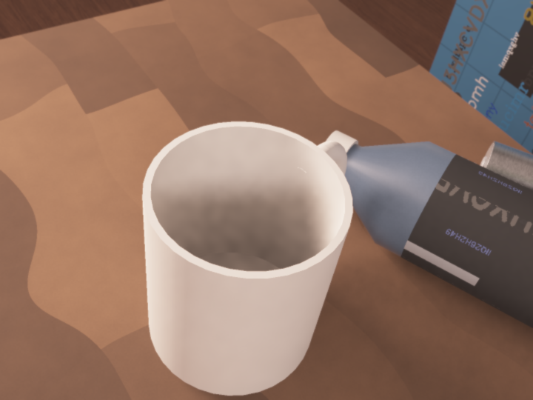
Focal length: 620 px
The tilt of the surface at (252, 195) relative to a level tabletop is 90°.
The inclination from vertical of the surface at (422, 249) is 2°.
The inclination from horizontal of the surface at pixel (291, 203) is 90°.
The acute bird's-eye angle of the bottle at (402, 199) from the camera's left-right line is 32°.
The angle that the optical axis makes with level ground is 48°.
